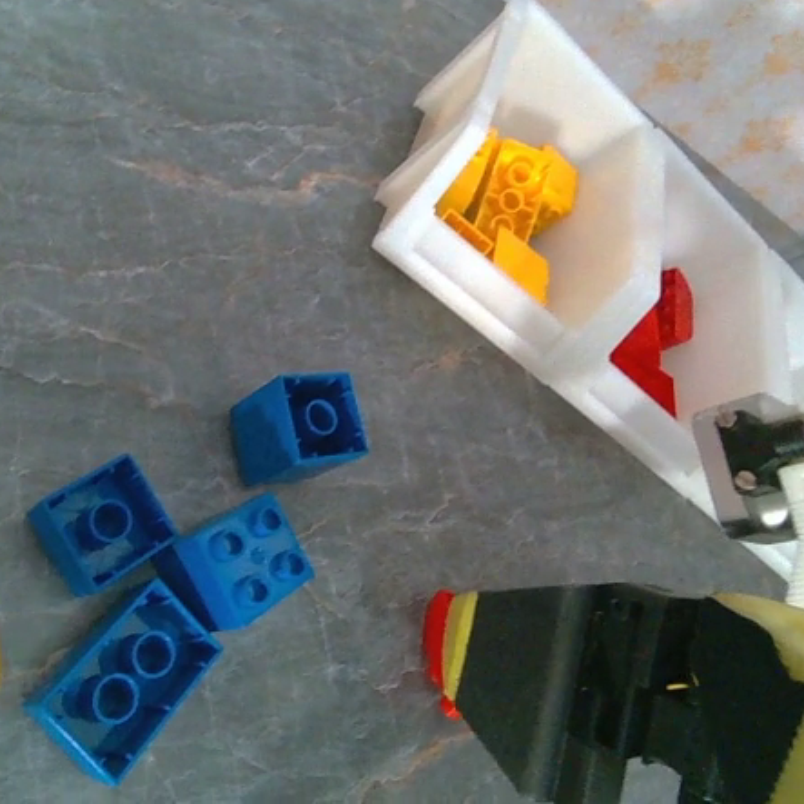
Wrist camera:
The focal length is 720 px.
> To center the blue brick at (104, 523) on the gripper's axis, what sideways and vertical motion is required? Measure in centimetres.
left by 7 cm / down by 7 cm
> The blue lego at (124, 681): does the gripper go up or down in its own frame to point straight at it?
down
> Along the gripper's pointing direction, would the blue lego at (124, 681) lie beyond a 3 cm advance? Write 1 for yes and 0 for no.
1
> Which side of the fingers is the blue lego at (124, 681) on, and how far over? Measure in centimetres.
left by 6 cm
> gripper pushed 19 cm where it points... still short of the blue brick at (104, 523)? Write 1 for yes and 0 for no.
0
